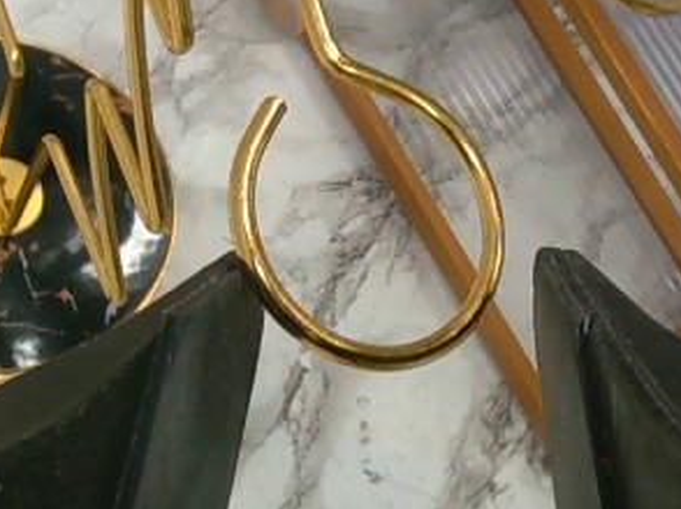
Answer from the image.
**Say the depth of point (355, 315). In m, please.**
Approximately 0.487 meters.

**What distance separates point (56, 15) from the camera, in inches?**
Approximately 18.2 inches.

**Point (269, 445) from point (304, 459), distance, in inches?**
Approximately 0.7 inches.

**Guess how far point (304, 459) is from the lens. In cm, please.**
Approximately 45.4 centimeters.

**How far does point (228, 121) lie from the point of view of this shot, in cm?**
Approximately 48.7 centimeters.

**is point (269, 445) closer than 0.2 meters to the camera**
Nope.

